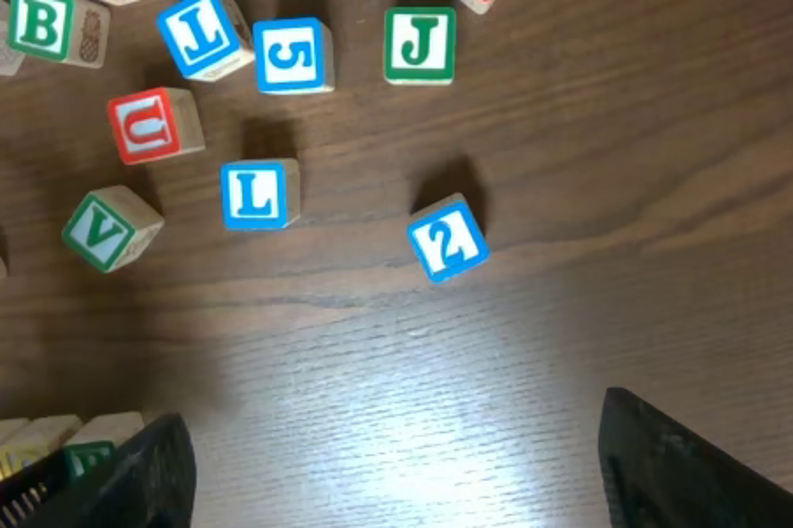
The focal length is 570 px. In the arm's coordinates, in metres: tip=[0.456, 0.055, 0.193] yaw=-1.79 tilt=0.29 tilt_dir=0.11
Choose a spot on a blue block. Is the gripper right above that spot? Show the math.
Blue block: at (444, 234)
Where the gripper would land: (416, 259)
Offset right in the image ≈ 0.012 m
Offset up in the image ≈ 0.012 m
Image right, in the arm's axes = (cos(yaw), sin(yaw)) = (cos(-1.79), sin(-1.79)) = (-0.217, -0.976)
Image up, in the arm's axes = (-sin(yaw), cos(yaw)) = (0.976, -0.217)
Move = offset right · image right + offset up · image up = 0.012 · (-0.217, -0.976) + 0.012 · (0.976, -0.217) = (0.009, -0.014) m
Goal = tip + move = (0.456, 0.055) + (0.009, -0.014) = (0.465, 0.041) m
Distance to move = √(0.009² + (-0.014)²) = 0.017 m
Lined up (within 0.02 m)? 0.017 < 0.02, so yes
